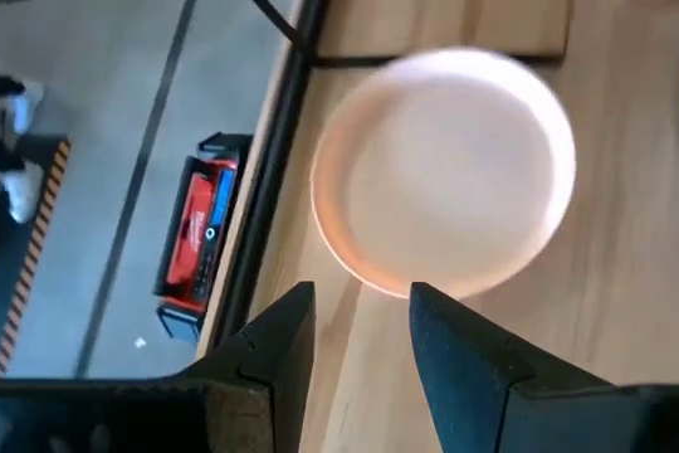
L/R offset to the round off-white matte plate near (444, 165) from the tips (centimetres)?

right 8 cm

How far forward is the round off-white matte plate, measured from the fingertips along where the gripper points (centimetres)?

about 21 cm

